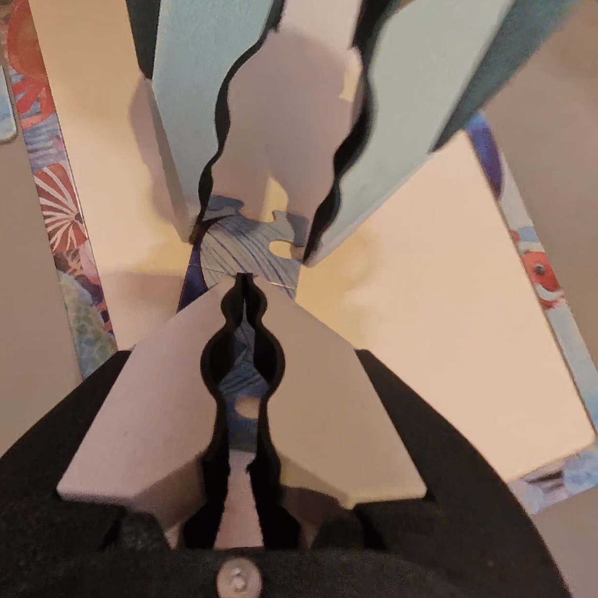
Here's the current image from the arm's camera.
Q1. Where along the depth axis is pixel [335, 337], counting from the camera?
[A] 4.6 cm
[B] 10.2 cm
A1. [B] 10.2 cm

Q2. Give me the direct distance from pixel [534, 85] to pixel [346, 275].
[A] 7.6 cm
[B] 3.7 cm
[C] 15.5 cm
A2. [C] 15.5 cm

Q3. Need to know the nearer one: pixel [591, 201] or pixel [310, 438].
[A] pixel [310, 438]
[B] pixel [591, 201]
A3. [A] pixel [310, 438]

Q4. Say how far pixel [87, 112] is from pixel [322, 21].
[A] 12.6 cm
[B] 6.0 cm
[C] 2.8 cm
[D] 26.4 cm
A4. [A] 12.6 cm

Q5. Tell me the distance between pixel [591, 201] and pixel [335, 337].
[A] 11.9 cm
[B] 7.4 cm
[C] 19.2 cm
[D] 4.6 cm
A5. [C] 19.2 cm

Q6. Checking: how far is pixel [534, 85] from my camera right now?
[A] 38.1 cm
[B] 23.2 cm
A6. [B] 23.2 cm

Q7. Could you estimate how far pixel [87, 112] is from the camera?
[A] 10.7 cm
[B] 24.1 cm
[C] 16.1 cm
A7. [C] 16.1 cm

